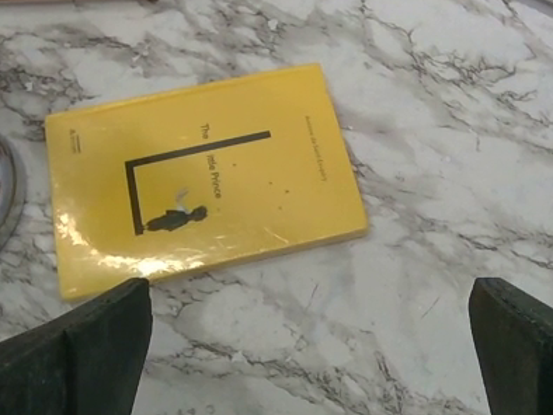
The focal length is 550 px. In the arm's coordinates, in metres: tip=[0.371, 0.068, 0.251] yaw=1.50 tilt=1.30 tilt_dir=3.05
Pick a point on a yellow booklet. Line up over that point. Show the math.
Yellow booklet: pixel (198, 178)
Going straight down, the gripper lands at: (306, 391)
Offset right in the picture ≈ -0.079 m
Offset up in the picture ≈ 0.148 m
Picture right, in the arm's axes = (cos(yaw), sin(yaw)) = (cos(1.50), sin(1.50)) = (0.071, 0.997)
Picture up, in the arm's axes = (-sin(yaw), cos(yaw)) = (-0.997, 0.071)
Move = offset right × picture right + offset up × picture up = -0.079 × (0.071, 0.997) + 0.148 × (-0.997, 0.071) = (-0.153, -0.068) m
Goal = tip + move = (0.371, 0.068) + (-0.153, -0.068) = (0.218, 0.000) m
Distance to move = √((-0.153)² + (-0.068)²) = 0.167 m
Lined up before moving (within 0.02 m)? 0.167 ≥ 0.02, so no
